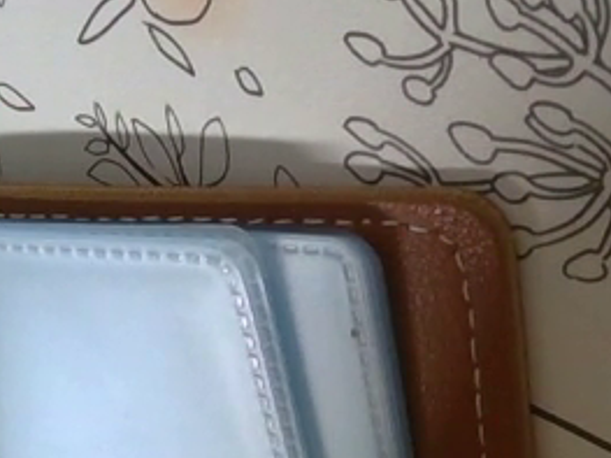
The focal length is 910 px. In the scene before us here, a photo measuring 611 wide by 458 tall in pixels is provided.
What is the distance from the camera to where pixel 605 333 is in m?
0.074

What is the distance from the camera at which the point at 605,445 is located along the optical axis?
78 millimetres

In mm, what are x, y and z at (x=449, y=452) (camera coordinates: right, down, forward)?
(13, 21, 83)

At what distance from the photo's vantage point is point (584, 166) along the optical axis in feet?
0.231

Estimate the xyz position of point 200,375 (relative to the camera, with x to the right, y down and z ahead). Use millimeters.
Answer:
(-10, 14, 90)

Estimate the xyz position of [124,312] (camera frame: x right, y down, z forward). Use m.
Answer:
(-0.017, 0.008, 0.091)

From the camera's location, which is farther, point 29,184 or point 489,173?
point 29,184

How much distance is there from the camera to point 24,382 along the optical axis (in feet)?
0.349

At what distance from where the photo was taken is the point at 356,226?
80 mm

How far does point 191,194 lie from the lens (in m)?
0.093

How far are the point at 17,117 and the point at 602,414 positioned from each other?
7.0 cm

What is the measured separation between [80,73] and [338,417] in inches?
1.74

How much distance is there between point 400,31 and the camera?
0.075 metres

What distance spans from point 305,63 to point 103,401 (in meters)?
0.043

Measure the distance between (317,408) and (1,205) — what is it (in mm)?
46

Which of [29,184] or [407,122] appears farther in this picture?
[29,184]

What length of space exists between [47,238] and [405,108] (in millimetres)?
40

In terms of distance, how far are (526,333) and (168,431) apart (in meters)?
0.039

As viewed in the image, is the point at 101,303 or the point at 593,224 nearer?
the point at 593,224

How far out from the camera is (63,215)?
0.339 ft

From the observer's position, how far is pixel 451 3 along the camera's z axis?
0.072 m
